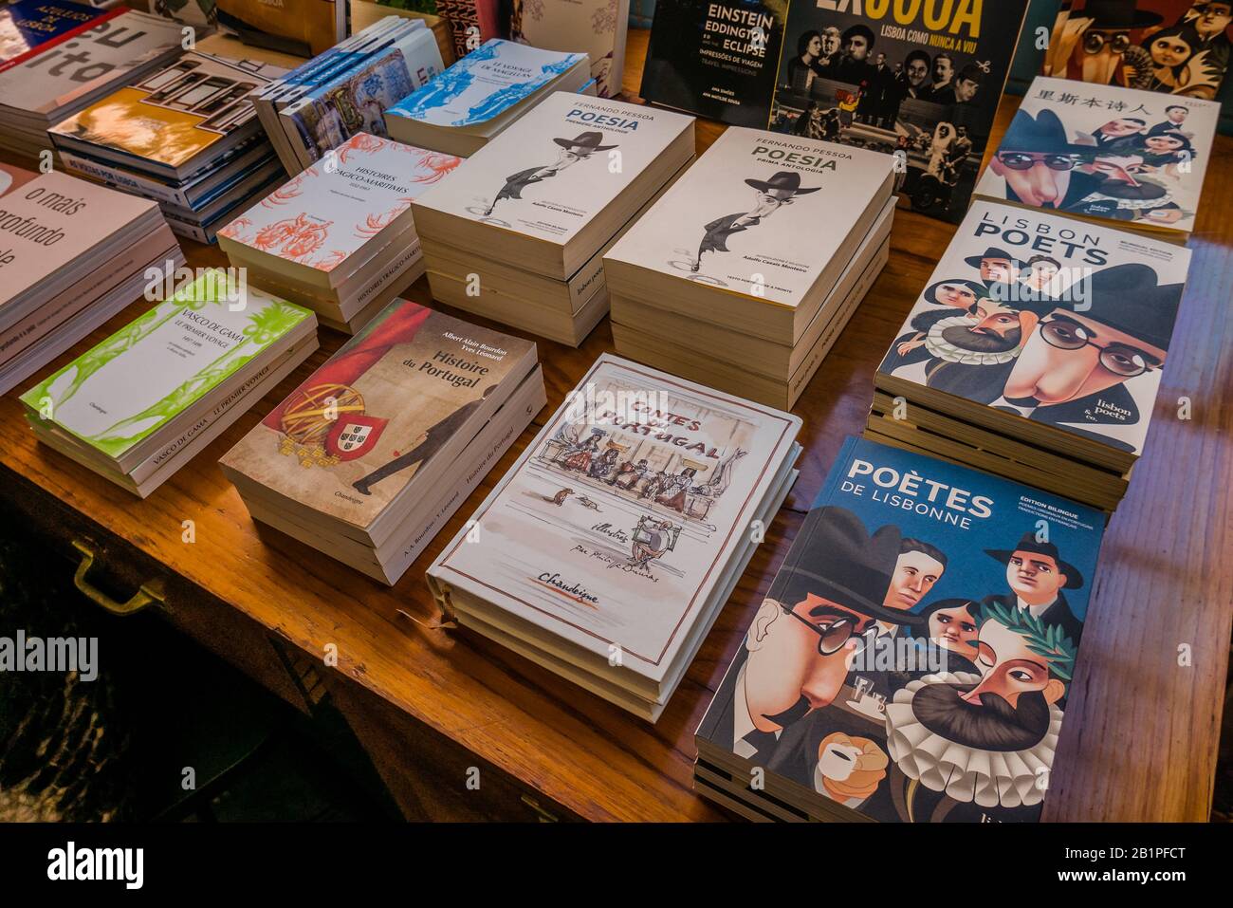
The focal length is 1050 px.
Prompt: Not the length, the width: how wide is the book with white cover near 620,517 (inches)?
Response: 7.0

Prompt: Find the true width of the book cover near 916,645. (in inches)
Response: 6.2

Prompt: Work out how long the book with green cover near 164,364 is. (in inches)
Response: 7.0

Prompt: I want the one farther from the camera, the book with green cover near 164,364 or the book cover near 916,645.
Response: book with green cover

